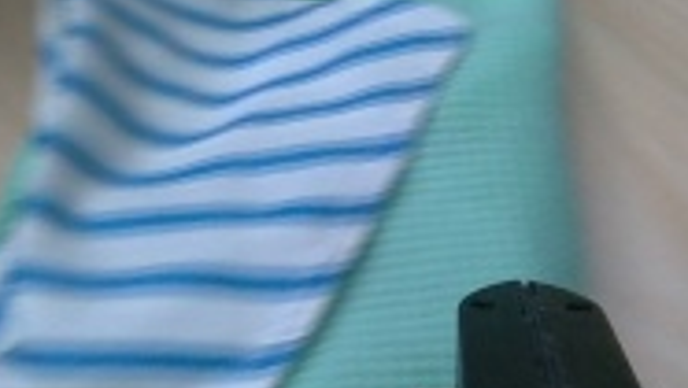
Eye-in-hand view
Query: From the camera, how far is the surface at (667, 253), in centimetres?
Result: 16.3 centimetres
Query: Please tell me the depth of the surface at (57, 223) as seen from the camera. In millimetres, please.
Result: 180 millimetres
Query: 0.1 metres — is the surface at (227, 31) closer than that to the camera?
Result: no
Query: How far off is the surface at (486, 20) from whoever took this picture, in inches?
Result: 7.7 inches
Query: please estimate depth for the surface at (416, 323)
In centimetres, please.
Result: 15.2 centimetres
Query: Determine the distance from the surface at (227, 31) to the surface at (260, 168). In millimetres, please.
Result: 48 millimetres
